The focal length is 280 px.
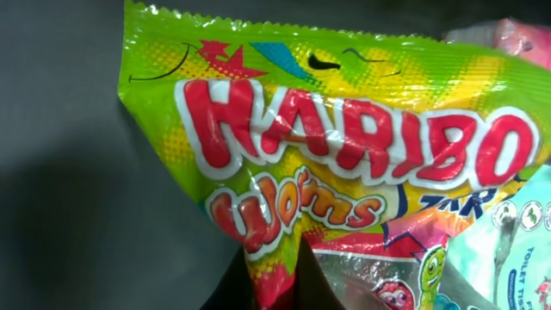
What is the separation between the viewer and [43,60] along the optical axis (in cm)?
9.3

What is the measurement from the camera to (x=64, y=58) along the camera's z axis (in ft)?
0.31

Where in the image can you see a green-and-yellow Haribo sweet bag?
(345, 147)

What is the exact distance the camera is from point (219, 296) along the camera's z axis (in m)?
0.06

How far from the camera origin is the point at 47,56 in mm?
93

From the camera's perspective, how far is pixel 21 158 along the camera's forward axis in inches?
3.64

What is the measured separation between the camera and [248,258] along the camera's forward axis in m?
0.07

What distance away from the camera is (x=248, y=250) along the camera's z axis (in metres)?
0.07

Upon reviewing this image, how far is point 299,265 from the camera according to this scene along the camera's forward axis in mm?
73
